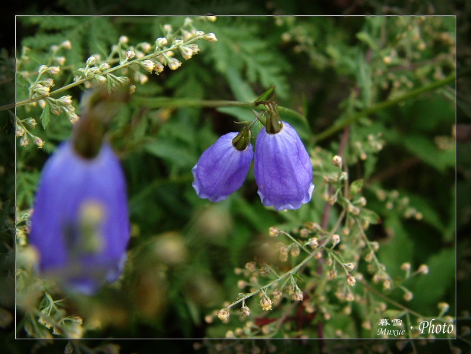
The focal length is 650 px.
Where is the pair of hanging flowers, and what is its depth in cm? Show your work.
Location: (268, 165)
Endpoints: (193, 167), (311, 164)
Span in pixels = √((311 − 193)² + (167 − 164)²) = 118 px
Real span ≈ 3.6 cm
Depth = focal length × real span ÷ span in pixels = 650 × 3.6 ÷ 118 = 19.8 cm
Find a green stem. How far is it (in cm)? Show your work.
Location: (92, 76)
Endpoints: (0, 110), (201, 37)
Span in pixels = √((201 − 0)² + (110 − 37)²) = 214 px
Real span ≈ 6.6 cm
Depth = focal length × real span ÷ span in pixels = 650 × 6.6 ÷ 214 = 20.0 cm
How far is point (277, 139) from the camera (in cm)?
19.2
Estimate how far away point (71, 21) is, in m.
0.249
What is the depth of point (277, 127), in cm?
19.1
